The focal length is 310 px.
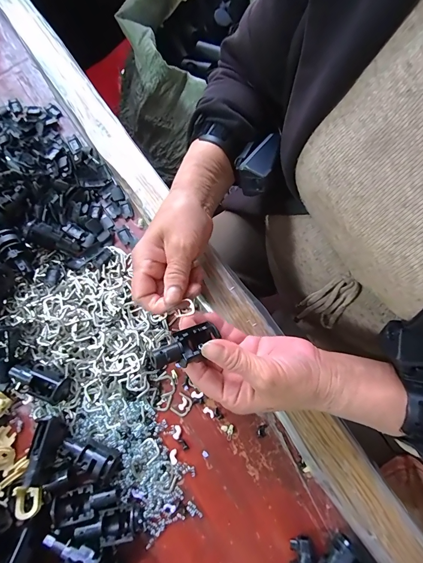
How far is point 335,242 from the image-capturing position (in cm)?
23.9

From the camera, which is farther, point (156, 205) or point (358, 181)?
point (156, 205)

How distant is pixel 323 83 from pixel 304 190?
6.9cm

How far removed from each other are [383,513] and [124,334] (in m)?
0.276

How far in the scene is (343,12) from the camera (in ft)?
0.551

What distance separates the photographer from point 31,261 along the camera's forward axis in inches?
12.91

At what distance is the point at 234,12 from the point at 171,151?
286mm

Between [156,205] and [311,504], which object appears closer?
[311,504]

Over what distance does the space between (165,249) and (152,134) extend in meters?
0.369

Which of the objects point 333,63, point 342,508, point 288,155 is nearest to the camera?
point 333,63

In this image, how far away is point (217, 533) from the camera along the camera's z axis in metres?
0.268

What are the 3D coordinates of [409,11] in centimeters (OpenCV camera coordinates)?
(9.8, -13.4, 15.4)

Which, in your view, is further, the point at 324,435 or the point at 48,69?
the point at 48,69

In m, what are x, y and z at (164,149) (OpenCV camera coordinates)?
(-0.082, -0.233, 0.550)

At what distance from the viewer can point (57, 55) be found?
16.36 inches

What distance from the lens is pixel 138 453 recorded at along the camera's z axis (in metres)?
0.282

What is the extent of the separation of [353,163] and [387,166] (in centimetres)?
2.0

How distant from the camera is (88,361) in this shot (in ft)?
0.997

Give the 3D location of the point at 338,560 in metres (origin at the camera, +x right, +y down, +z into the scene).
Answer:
(0.098, 0.216, 0.241)

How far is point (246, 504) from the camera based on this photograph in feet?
0.902

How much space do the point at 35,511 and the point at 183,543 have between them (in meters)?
0.127

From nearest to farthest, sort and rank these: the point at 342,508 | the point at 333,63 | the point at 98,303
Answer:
the point at 333,63
the point at 342,508
the point at 98,303

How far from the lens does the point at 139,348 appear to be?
30.9 cm
